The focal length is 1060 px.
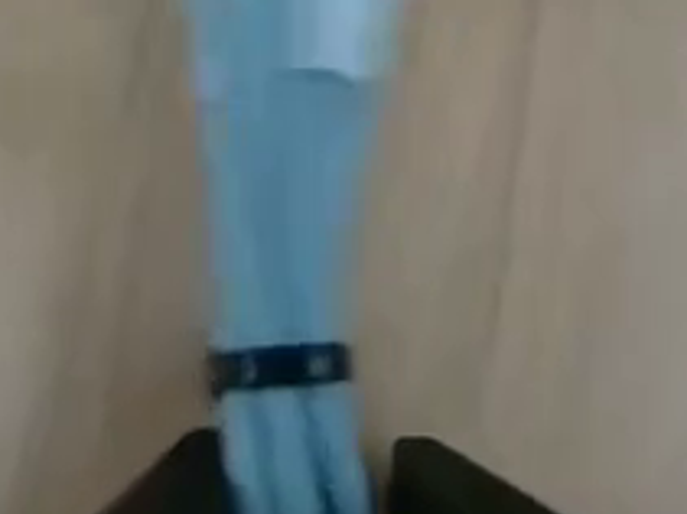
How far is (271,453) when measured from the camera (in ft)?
0.32

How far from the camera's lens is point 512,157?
0.12 m

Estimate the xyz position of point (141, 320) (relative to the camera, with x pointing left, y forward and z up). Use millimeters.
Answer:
(21, 107, -7)

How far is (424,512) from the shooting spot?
8.9 cm

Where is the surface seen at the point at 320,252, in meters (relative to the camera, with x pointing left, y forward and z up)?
(0.003, 0.105, 0.000)

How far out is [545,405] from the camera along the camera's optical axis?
0.381 feet

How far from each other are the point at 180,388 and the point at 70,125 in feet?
0.10

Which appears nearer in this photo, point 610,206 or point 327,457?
point 327,457

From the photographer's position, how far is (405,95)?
0.12 m

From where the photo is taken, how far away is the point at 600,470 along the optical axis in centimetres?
11.6

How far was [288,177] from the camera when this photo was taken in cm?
10.6

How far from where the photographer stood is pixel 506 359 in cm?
11.6

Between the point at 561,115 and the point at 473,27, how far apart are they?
0.01 m

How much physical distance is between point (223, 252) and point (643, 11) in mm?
57

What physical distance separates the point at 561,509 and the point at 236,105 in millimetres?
54

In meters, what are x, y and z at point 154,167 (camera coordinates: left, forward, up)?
(0.020, 0.110, 0.009)

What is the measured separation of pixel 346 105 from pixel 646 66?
0.120ft

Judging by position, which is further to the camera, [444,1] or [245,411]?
[444,1]

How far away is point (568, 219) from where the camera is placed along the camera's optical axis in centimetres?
12.0

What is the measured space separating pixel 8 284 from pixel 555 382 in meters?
0.06

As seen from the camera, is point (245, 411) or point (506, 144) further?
point (506, 144)
